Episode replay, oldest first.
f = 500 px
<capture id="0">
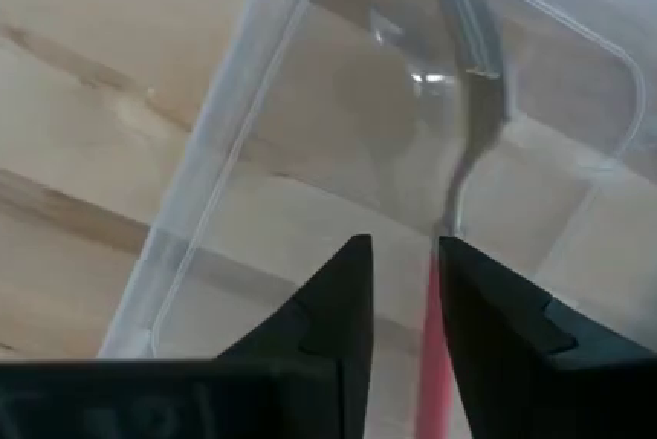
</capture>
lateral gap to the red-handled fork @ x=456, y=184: right by 0.021 metres
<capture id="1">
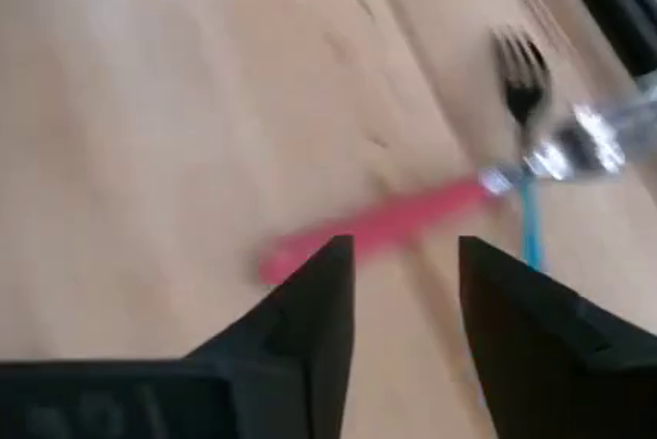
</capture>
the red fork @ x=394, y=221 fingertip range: 0.091 metres
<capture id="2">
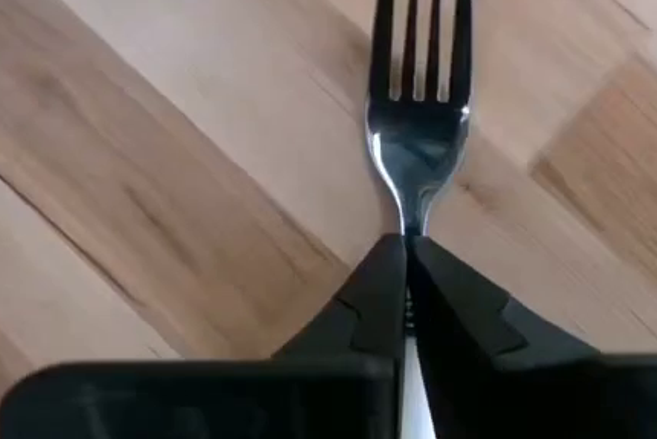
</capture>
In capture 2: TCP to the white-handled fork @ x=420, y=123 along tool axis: 0.015 metres
